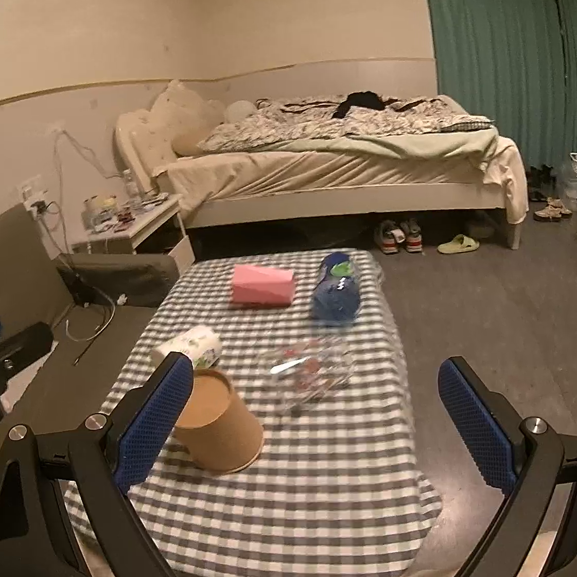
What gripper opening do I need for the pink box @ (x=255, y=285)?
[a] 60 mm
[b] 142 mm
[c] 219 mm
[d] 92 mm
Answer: a
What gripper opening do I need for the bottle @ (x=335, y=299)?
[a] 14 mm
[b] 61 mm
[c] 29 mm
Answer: b
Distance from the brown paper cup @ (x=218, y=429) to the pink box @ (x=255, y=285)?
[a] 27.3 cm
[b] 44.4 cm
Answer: a
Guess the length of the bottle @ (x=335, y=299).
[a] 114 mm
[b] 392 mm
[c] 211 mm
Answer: a
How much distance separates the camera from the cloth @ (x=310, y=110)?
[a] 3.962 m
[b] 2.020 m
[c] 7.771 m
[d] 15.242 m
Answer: b
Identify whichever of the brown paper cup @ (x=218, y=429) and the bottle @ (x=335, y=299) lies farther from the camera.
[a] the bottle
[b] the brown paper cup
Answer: a
